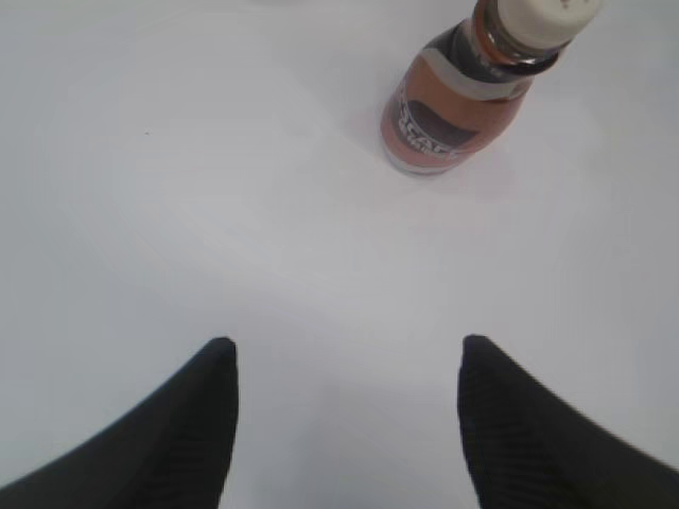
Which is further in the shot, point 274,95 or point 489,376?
point 274,95

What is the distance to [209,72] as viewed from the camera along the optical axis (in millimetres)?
310

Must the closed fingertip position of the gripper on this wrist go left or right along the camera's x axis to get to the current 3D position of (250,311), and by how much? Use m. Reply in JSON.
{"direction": "left", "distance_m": 0.053}

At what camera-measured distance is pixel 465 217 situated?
1.055 ft

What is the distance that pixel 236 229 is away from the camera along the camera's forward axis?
0.988 ft

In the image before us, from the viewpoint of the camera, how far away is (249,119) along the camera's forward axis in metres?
0.310

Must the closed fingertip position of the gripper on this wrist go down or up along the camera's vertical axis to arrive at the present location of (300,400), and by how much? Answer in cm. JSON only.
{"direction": "down", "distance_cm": 6.0}

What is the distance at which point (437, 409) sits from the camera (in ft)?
1.005

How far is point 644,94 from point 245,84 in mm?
259

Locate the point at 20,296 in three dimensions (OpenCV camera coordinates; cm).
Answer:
(-17.1, 3.1, 28.3)

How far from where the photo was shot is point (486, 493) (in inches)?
4.06

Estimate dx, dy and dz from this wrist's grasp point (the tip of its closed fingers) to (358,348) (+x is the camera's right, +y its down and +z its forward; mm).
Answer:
(8, 33, 183)

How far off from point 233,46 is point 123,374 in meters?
0.199

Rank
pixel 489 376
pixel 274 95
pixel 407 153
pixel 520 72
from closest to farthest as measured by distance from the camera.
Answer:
pixel 489 376 < pixel 520 72 < pixel 407 153 < pixel 274 95

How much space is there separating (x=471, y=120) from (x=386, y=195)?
9.4cm

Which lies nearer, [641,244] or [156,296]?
[156,296]

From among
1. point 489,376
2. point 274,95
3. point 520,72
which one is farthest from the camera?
point 274,95

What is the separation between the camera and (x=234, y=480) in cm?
28.7

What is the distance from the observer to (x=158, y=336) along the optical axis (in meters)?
0.289

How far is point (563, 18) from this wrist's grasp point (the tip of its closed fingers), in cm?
13.2

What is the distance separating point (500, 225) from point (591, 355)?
97 mm

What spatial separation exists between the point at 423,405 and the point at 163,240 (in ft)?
0.581

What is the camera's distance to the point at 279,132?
0.311 metres

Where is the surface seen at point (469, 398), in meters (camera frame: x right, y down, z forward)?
(0.027, 0.034, 0.111)

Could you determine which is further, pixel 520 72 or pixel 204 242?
pixel 204 242

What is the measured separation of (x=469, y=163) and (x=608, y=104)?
0.104 meters

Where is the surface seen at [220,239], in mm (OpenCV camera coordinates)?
(-69, 1, 299)
